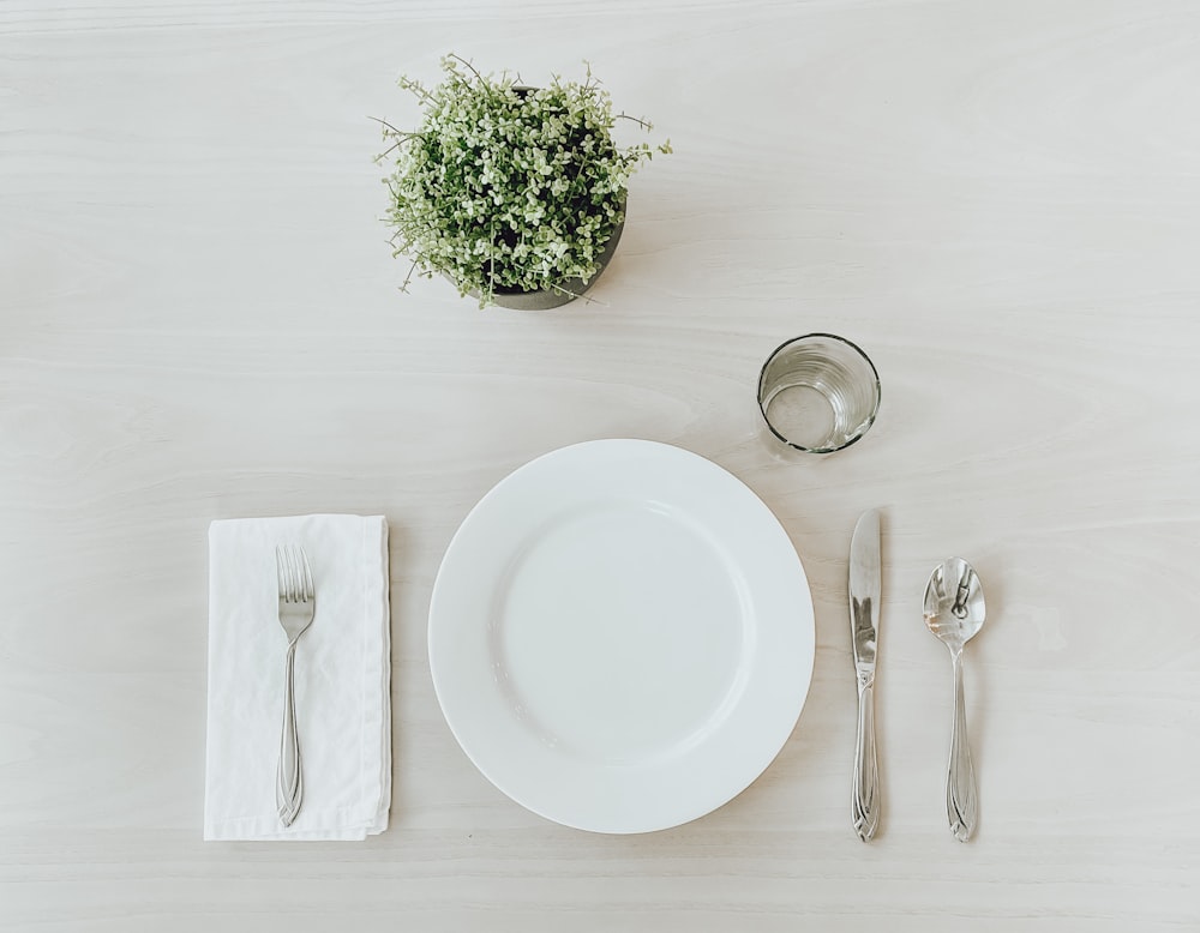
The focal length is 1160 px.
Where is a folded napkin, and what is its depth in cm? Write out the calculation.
Position in the image: (319, 680)
Opposite edges: (295, 838), (303, 517)
Span in pixels = sqrt((303 - 295)^2 + (838 - 517)^2) = 321 px
True span ≈ 22.4 cm
Distance from the camera = focal length * true span / span in pixels = 1160 * 22.4 / 321 = 80.9 cm
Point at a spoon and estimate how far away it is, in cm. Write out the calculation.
Position in the image: (954, 632)
Opposite edges: (952, 558), (964, 841)
Span in pixels = sqrt((964 - 952)^2 + (841 - 558)^2) = 283 px
True span ≈ 19.6 cm
Distance from the camera = focal length * true span / span in pixels = 1160 * 19.6 / 283 = 80.3 cm
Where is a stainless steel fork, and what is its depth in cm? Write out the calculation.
Position in the image: (294, 628)
Opposite edges: (287, 825), (294, 545)
Span in pixels = sqrt((294 - 287)^2 + (825 - 545)^2) = 280 px
True span ≈ 19.6 cm
Distance from the camera = focal length * true span / span in pixels = 1160 * 19.6 / 280 = 81.2 cm
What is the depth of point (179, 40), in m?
0.857
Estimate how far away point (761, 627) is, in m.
0.785
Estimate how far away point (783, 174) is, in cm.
83.9
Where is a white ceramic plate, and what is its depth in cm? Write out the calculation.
Position in the image: (621, 634)
Opposite edges: (599, 440), (642, 829)
Span in pixels = sqrt((642 - 599)^2 + (829 - 440)^2) = 391 px
True span ≈ 26.7 cm
Distance from the camera = focal length * true span / span in pixels = 1160 * 26.7 / 391 = 79.2 cm
